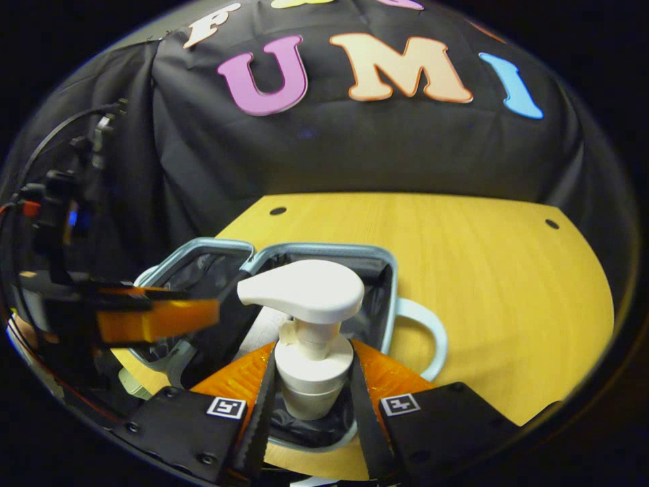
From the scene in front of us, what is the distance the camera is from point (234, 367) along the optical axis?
0.096 metres

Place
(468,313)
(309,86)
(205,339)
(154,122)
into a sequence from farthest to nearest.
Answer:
1. (154,122)
2. (309,86)
3. (468,313)
4. (205,339)

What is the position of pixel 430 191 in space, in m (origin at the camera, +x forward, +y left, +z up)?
(0.606, -0.337, 0.186)

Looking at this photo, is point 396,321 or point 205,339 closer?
point 205,339

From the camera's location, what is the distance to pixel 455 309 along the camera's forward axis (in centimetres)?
28.7

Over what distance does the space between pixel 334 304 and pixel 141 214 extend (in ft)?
2.731

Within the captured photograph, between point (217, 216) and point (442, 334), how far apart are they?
2.919 feet

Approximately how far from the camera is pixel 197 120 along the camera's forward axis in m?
0.561

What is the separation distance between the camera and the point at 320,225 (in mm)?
546

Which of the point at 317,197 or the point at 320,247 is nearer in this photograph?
the point at 320,247

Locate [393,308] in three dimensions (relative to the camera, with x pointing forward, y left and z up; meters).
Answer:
(0.229, -0.080, -0.083)

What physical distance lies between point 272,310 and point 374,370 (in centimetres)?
25.9

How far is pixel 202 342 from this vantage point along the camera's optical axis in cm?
21.4

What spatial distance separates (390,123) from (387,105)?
0.064 meters

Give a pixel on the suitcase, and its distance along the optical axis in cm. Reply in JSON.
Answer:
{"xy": [393, 291], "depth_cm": 24.6}

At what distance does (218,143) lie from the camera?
24.51 inches

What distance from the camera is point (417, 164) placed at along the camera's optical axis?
55.9cm

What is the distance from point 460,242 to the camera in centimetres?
42.1
